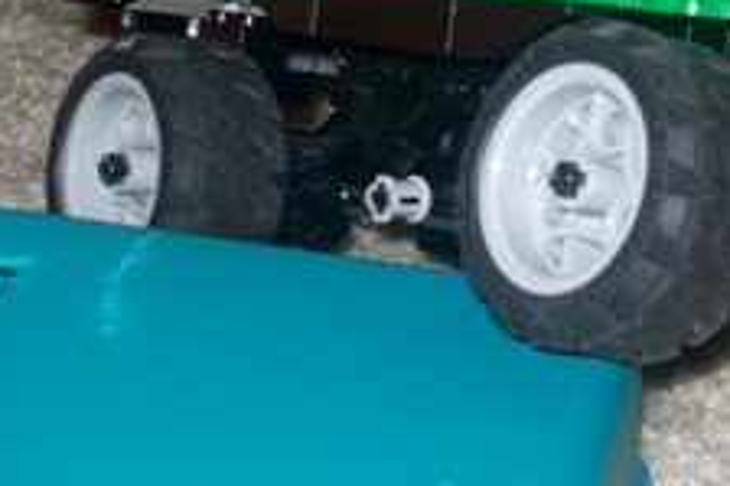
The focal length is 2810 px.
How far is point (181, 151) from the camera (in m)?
0.43
